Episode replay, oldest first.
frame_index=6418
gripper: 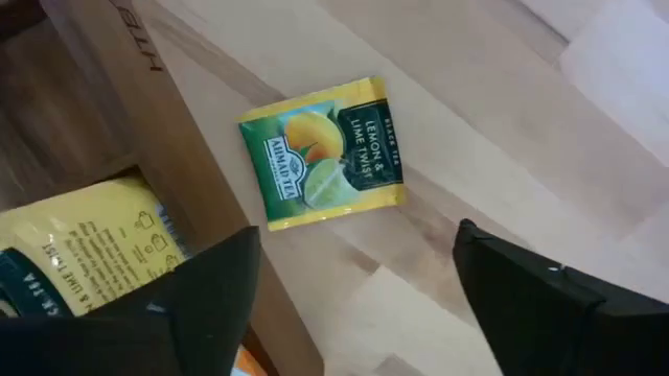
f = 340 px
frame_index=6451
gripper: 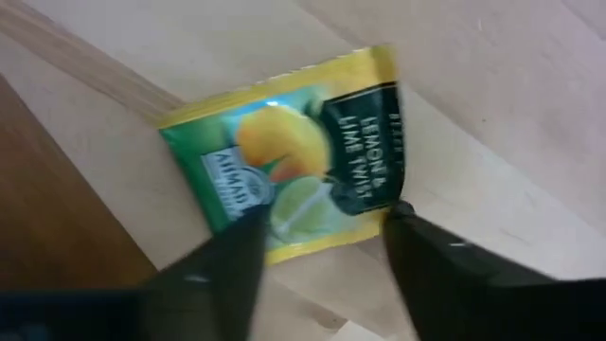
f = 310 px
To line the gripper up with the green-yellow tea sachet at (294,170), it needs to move 1.2 cm left.
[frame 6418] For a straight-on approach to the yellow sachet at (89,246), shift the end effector 9.5 cm left and 0.5 cm down.
